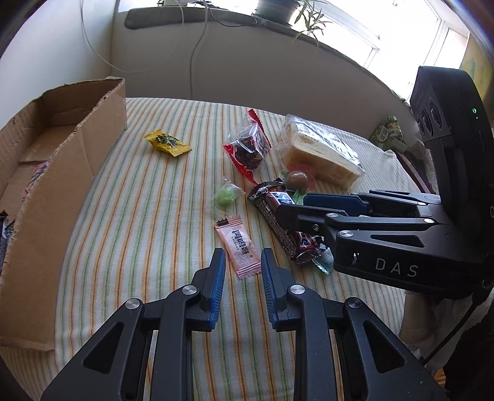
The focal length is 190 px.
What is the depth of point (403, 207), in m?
0.101
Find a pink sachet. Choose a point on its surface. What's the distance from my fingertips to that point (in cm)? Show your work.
Where the fingertips would meet: pixel (243, 254), depth ~ 13.1 cm
Pink sachet: pixel (244, 255), depth ~ 13.6 cm
Ahead = object depth - fingertip depth = 13.6 - 13.1 = 0.5 cm
Right of the fingertips ~ 0.1 cm
Down from the fingertips ~ 0.2 cm
Total distance = sqrt(ahead**2 + right**2 + down**2) = sqrt(0.5**2 + 0.1**2 + 0.2**2) = 0.5 cm
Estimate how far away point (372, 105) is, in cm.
63.5
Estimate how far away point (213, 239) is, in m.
0.139
